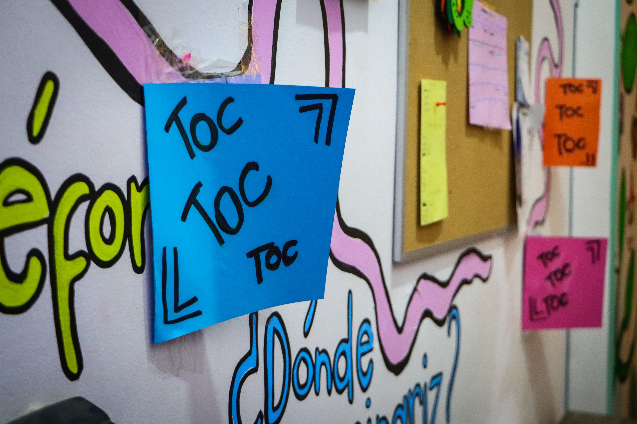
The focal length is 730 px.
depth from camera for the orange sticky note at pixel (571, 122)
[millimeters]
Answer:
The orange sticky note at pixel (571, 122) sits about 1399 millimeters away.
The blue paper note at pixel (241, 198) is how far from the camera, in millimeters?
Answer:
Roughly 701 millimeters from the viewpoint.
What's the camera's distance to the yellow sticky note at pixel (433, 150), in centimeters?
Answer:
Depth: 99.7 centimeters.
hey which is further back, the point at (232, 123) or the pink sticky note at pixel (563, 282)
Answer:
The pink sticky note at pixel (563, 282) lies farther out.
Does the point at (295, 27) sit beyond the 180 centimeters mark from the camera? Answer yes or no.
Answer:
no
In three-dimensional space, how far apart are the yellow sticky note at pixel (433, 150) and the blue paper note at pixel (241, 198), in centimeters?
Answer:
Close to 38.2 centimeters.
